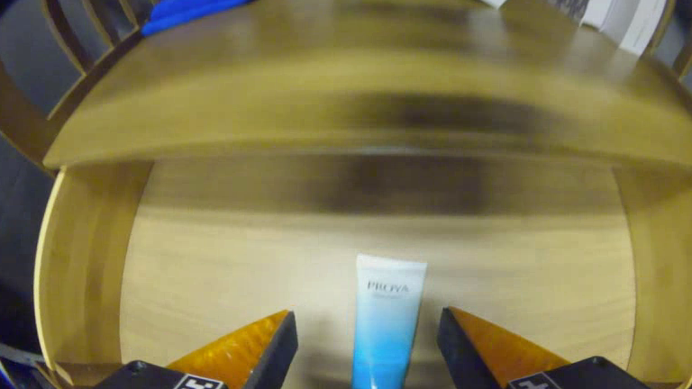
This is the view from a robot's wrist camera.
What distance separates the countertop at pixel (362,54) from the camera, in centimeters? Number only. 12.8
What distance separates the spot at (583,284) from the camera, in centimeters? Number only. 15.9
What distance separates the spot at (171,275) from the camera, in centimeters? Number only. 20.7
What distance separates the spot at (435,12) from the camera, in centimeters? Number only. 15.1
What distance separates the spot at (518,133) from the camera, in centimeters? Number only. 9.6
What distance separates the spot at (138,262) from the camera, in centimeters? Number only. 21.6
